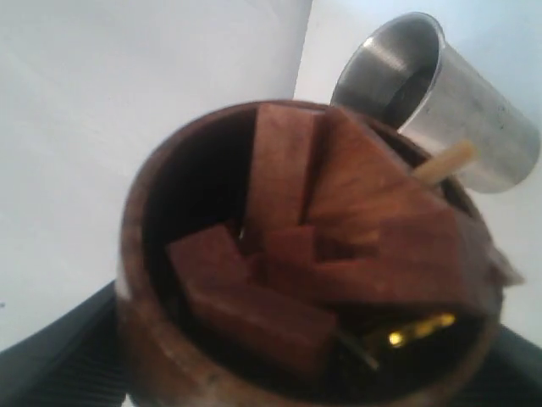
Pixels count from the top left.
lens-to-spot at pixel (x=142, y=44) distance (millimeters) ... 498
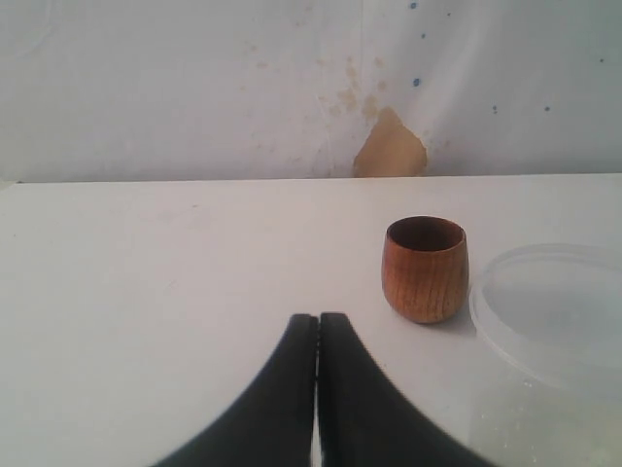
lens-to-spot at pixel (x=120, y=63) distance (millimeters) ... 648
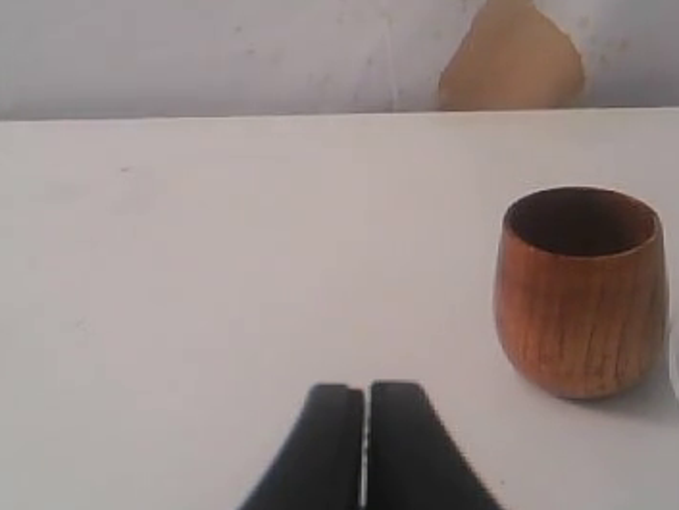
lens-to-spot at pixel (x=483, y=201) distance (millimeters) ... 601
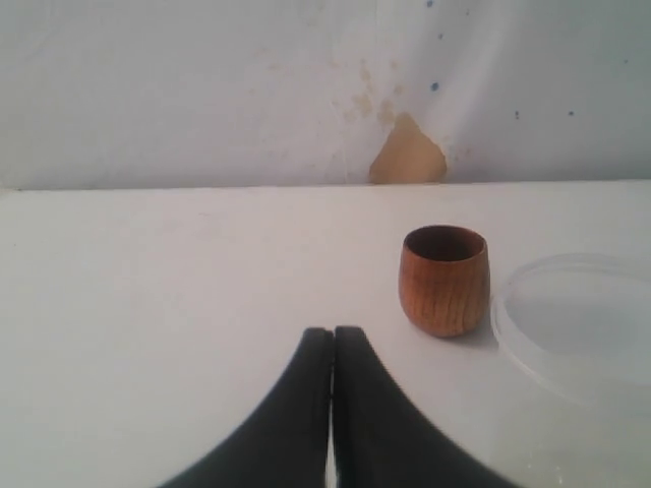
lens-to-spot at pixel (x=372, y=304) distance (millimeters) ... 460
